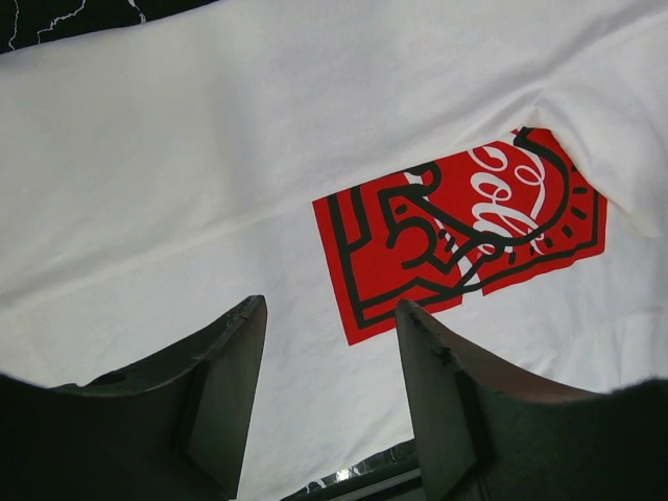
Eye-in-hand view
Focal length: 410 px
Prompt: Depth-wise, the point at <72, 363> or the point at <14, 157>: which comes first?
Response: the point at <14, 157>

Prompt: If you measured straight from the point at <454, 249> to the point at <403, 169> with a ruler, what would you get? A rough figure will do.
Response: 8 centimetres

Prompt: checking depth order, the point at <592, 309> or the point at <552, 38> nearer the camera?
Response: the point at <552, 38>

